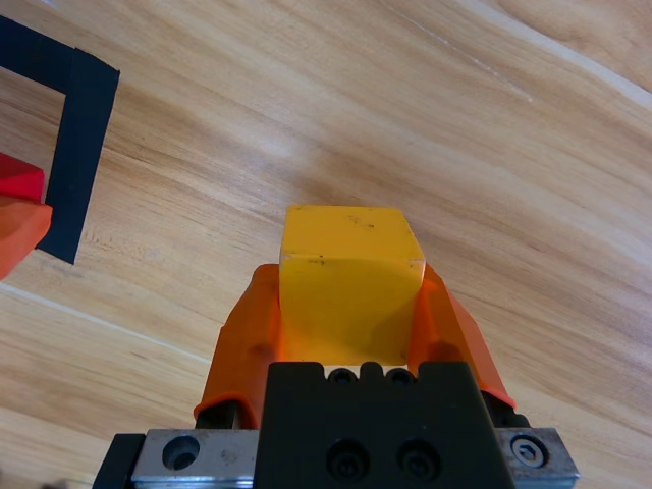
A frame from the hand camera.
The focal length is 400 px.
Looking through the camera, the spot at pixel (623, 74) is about 0.168 meters away.
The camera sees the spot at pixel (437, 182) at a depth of 0.188 meters.
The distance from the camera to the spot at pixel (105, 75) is 0.171 meters.
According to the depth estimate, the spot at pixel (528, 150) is 0.181 meters from the camera.
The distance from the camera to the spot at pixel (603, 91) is 0.170 meters.
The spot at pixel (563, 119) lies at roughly 0.175 meters from the camera.
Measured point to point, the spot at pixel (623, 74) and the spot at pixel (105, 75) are 0.222 meters apart.
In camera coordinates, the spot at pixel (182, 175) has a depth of 0.188 meters.
